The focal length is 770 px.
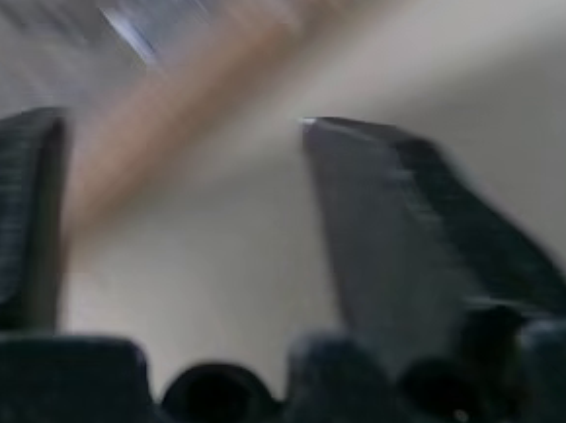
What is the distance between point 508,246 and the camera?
8.2cm

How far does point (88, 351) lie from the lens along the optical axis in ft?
0.206

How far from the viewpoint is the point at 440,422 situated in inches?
2.61

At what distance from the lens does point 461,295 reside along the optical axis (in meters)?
0.078

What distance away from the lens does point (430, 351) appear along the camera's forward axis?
0.081m

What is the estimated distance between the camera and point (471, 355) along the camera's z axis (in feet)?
0.261

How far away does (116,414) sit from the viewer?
5.8 cm

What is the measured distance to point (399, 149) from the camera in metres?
0.093

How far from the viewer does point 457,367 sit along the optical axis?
75 mm
